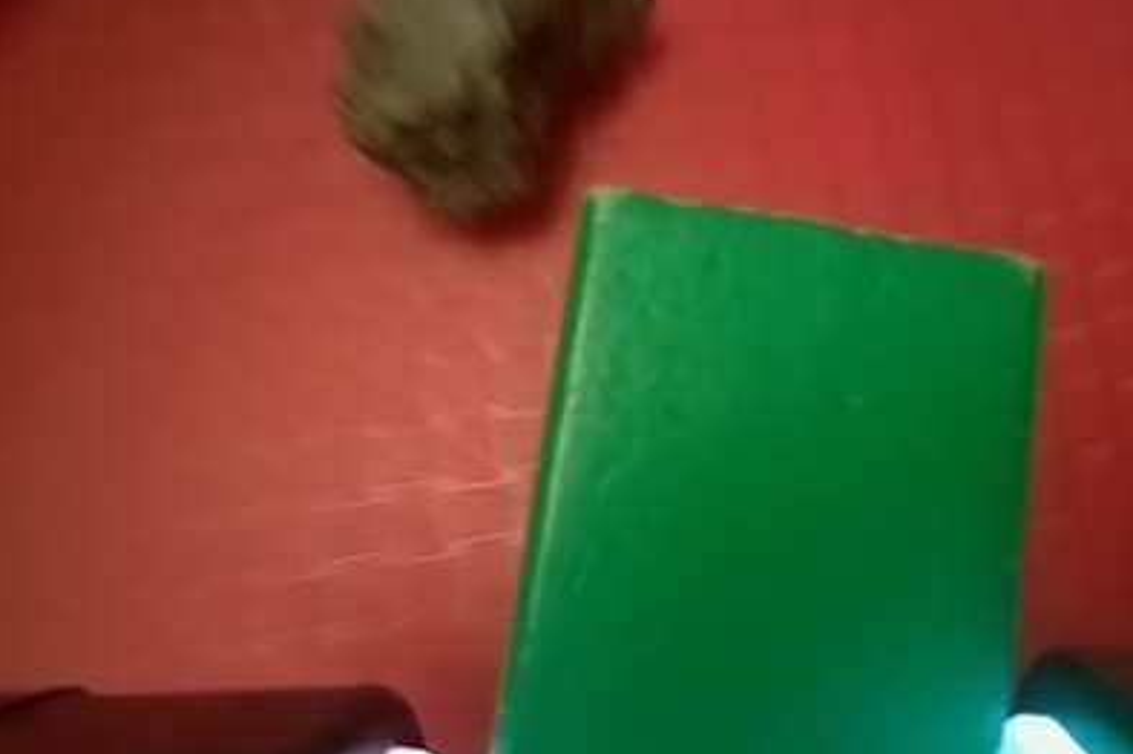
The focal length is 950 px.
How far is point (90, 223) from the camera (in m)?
0.13
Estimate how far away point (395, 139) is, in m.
0.13
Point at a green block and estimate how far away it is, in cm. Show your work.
Pixel: (772, 651)
Edges: (512, 632), (1011, 693)
Size in the image = √((1011 - 512)² + (693 - 632)²) = 503 px
True size ≈ 3.9 cm
Depth = focal length × true size / size in the image = 950 × 3.9 / 503 = 7.4 cm
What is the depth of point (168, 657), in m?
0.13
